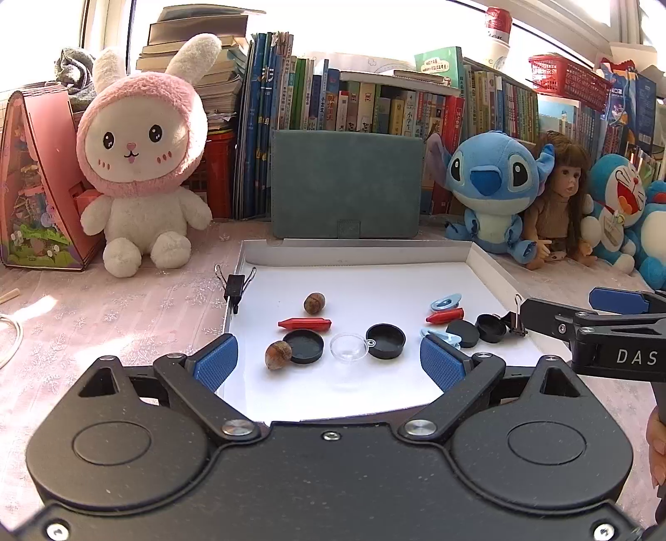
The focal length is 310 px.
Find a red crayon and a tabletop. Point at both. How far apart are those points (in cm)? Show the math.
Red crayon: at (305, 323), depth ≈ 26.2 cm
Tabletop: at (125, 308), depth ≈ 26.0 cm
Difference across the image ≈ 18.4 cm
Depth difference = 26.2 - 26.0 = 0.2 cm
Total distance = √(difference across the image² + depth difference²) = √(18.4² + 0.2²) = 18.4 cm
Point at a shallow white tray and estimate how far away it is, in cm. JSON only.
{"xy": [491, 271], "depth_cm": 35.1}
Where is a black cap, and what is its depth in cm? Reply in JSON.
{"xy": [307, 346], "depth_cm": 24.8}
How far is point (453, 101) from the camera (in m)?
0.43
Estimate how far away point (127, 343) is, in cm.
22.4
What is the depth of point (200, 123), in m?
0.31
